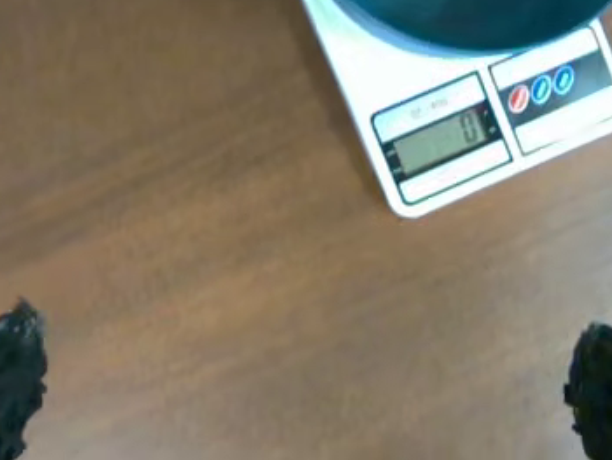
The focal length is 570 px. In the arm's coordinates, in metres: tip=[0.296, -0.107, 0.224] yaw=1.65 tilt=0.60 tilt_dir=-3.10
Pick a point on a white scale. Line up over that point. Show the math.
White scale: pixel (465, 119)
Going straight down, the gripper lands at: (304, 267)
Error right in the picture ≈ 0.090 m
Error up in the picture ≈ 0.084 m
Picture right, in the arm's axes = (cos(yaw), sin(yaw)) = (cos(1.65), sin(1.65)) = (-0.079, 0.997)
Picture up, in the arm's axes = (-sin(yaw), cos(yaw)) = (-0.997, -0.079)
Move = error right · picture right + error up · picture up = 0.090 · (-0.079, 0.997) + 0.084 · (-0.997, -0.079) = (-0.091, 0.083) m
Goal = tip + move = (0.296, -0.107) + (-0.091, 0.083) = (0.205, -0.024) m
Length of the move = √((-0.091)² + 0.083²) = 0.123 m
Lined up before moving (within 0.02 m)? 0.123 ≥ 0.02, so no
